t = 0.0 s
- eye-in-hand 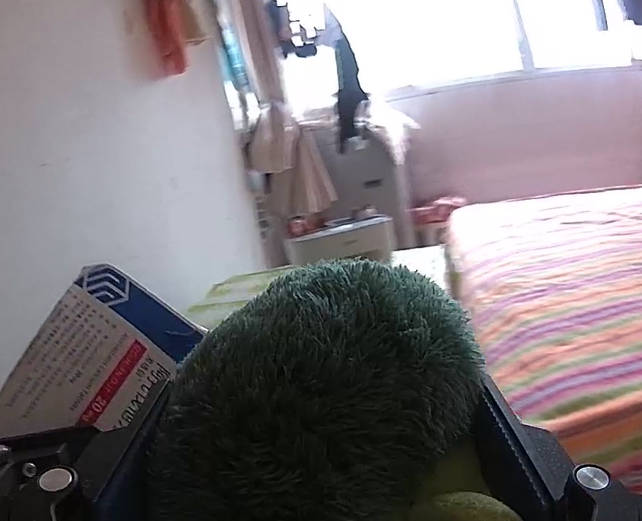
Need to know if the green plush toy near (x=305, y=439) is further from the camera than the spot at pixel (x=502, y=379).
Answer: no
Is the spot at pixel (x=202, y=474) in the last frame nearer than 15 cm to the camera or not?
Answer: yes
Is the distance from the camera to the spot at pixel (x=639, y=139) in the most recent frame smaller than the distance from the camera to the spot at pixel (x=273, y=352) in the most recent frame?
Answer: no
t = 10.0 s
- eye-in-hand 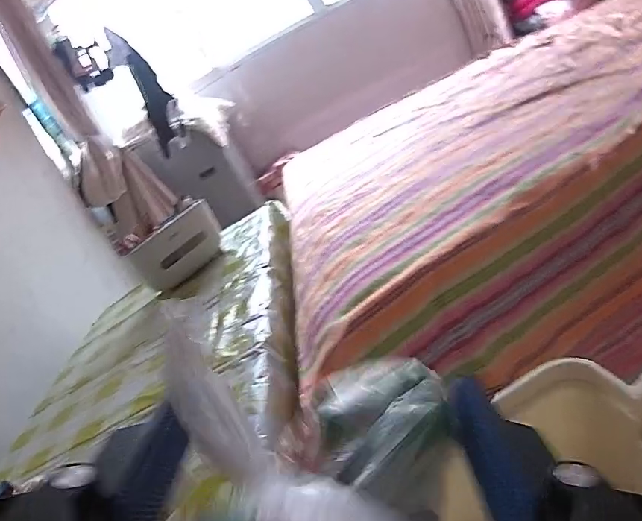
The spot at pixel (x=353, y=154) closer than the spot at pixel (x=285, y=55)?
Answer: yes
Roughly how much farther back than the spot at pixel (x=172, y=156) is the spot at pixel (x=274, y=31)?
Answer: 49.3 cm
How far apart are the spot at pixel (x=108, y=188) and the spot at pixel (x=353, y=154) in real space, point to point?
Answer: 121.4 cm
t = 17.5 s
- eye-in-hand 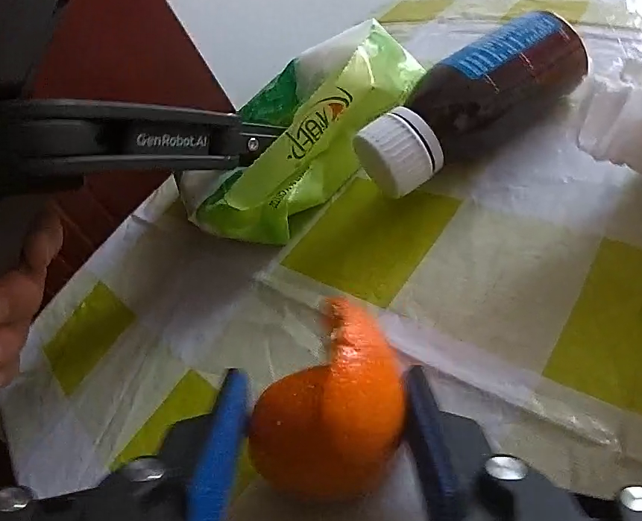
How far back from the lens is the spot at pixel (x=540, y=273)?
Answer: 14.8 cm
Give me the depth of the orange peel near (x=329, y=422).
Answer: 9.7 cm
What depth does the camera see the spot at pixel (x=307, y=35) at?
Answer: 56.7 cm
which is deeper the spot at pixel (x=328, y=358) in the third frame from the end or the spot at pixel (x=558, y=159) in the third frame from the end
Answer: the spot at pixel (x=558, y=159) in the third frame from the end
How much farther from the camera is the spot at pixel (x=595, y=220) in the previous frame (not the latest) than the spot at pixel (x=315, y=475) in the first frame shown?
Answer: 30.2 cm
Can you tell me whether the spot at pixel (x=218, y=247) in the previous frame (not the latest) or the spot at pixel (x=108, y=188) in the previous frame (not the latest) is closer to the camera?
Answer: the spot at pixel (x=218, y=247) in the previous frame (not the latest)
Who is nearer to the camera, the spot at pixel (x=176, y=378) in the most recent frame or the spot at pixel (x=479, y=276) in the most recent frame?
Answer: the spot at pixel (x=479, y=276) in the most recent frame
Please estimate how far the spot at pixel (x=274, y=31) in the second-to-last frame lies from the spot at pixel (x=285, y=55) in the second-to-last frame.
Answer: 18.2 cm
